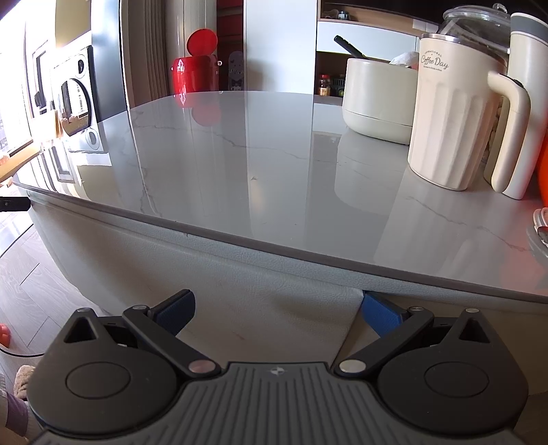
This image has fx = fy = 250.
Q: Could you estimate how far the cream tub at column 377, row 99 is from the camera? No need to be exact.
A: 27 centimetres
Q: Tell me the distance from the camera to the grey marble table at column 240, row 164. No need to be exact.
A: 23 centimetres
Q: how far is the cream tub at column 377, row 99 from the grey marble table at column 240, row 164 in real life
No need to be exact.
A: 19 centimetres
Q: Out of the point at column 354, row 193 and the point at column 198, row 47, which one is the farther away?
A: the point at column 198, row 47
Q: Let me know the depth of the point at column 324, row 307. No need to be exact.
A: 16 centimetres
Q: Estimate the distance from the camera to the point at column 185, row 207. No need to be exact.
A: 17 centimetres
